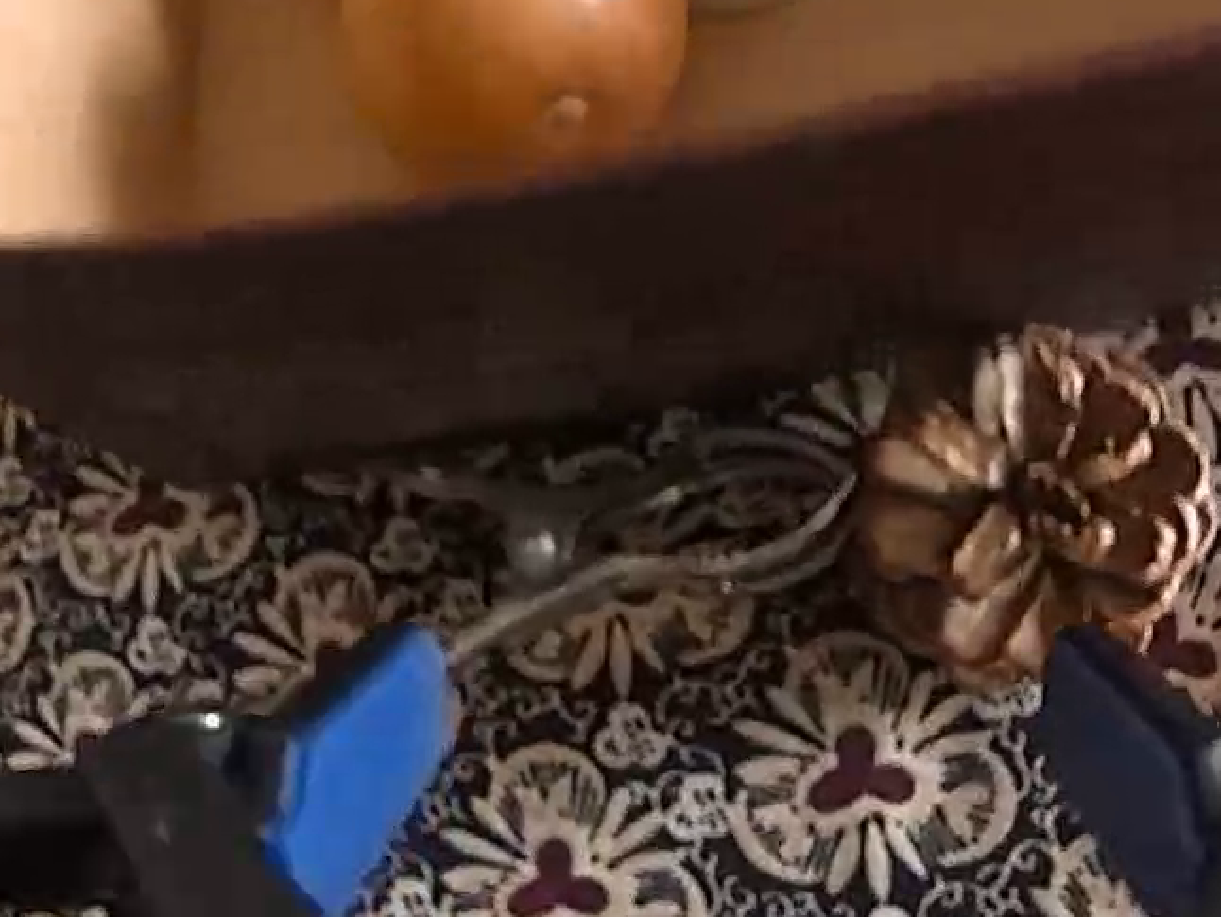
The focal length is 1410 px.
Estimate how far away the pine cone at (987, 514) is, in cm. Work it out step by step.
Physical span ≈ 4.9 cm
Opposite edges: (856, 551), (1204, 455)
Apparent span = √((1204 - 856)² + (551 - 455)²) = 361 px
Depth = focal length · physical span / apparent span = 1410 · 4.9 / 361 = 19.1 cm
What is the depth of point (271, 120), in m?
0.259
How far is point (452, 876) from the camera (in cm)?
20.2
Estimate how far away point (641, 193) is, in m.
0.127
